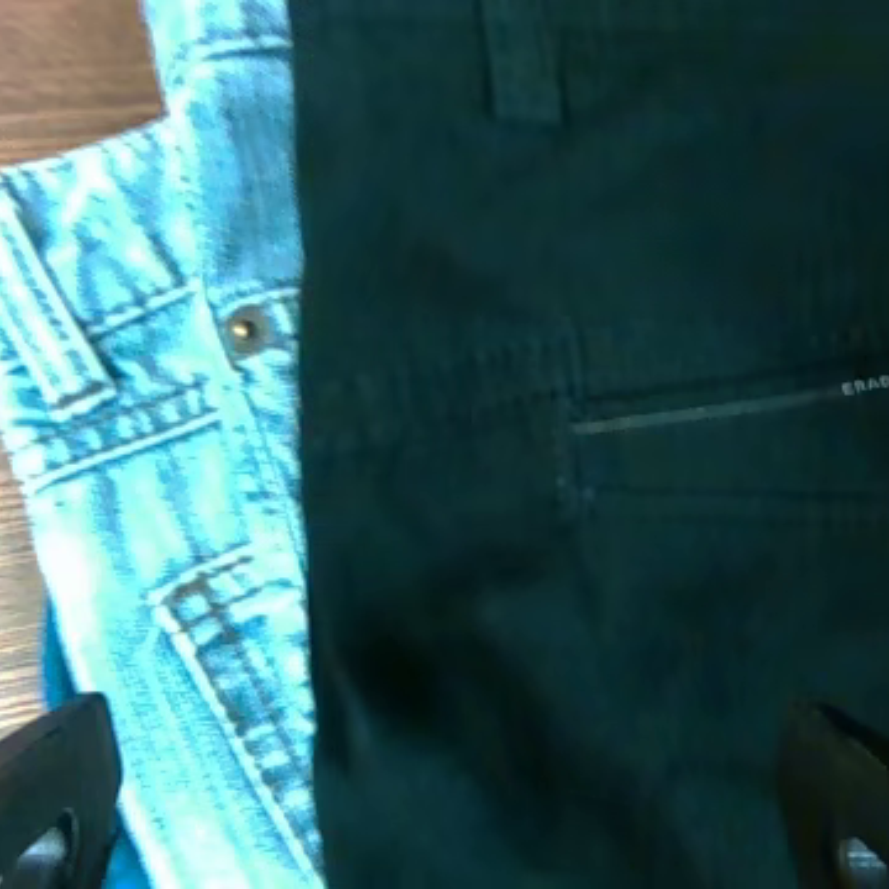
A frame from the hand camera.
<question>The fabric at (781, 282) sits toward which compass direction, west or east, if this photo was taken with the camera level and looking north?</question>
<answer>east</answer>
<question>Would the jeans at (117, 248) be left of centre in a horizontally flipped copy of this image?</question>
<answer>no</answer>
